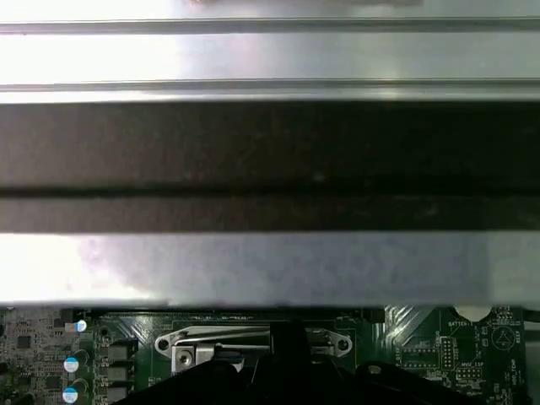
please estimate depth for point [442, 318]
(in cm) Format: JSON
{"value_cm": 17.5}

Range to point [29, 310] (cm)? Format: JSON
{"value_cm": 17.6}

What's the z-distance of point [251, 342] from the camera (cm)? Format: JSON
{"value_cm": 17.1}

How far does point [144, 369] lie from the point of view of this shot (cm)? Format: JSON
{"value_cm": 17.4}

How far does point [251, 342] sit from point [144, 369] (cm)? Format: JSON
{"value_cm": 5.8}

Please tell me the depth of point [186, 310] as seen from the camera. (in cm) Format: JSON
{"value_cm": 17.6}

